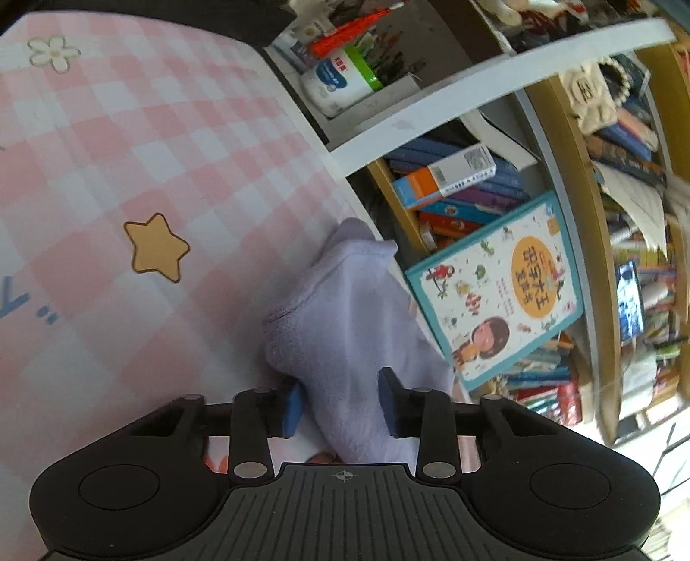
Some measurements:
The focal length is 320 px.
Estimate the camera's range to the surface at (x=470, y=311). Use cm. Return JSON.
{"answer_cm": 47}

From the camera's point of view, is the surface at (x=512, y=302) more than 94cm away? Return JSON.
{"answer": false}

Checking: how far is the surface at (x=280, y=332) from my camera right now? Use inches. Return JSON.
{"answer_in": 5}

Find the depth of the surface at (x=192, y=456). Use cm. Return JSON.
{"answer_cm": 6}

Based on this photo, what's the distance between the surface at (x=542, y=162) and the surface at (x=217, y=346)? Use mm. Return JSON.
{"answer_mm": 583}

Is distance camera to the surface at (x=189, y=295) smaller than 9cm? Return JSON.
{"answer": false}

